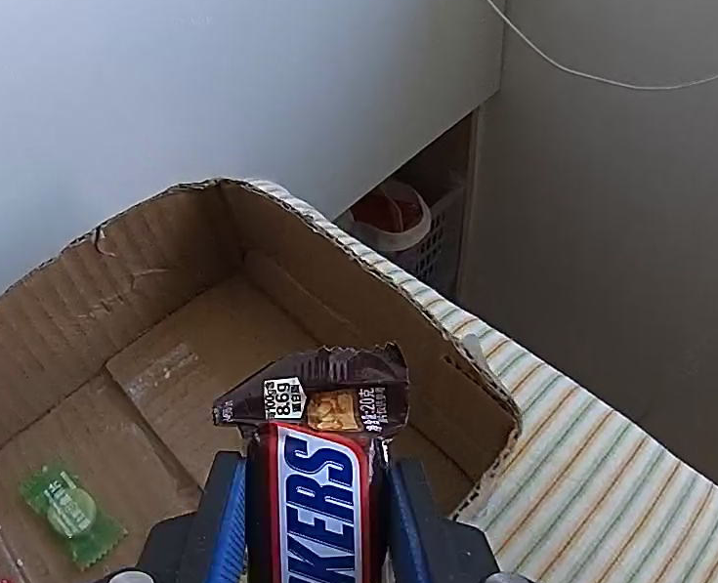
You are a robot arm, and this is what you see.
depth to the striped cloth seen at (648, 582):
18.2 centimeters
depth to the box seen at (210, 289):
27.0 centimeters
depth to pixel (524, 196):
64.5 centimeters
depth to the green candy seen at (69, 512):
20.1 centimeters
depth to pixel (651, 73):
44.3 centimeters
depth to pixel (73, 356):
23.4 centimeters
